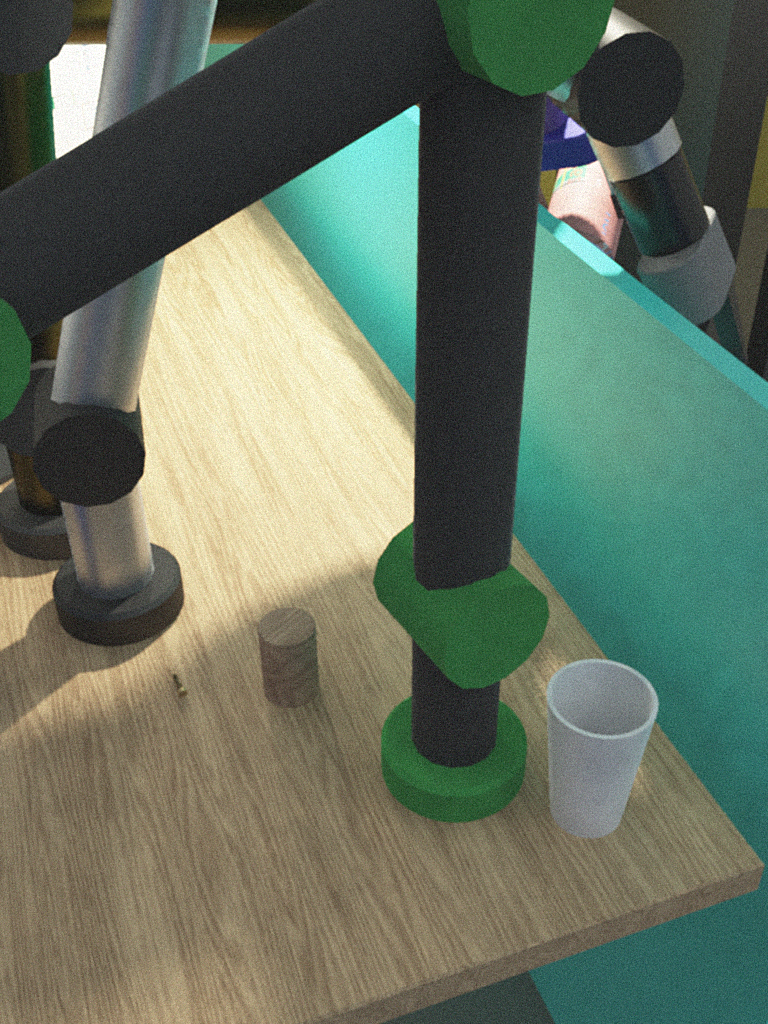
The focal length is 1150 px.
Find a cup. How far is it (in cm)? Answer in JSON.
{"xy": [591, 759], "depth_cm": 71.9}
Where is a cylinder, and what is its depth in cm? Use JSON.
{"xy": [289, 657], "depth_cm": 84.4}
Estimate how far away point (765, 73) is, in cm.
159.9
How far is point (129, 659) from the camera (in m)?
0.921
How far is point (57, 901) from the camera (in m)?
0.741
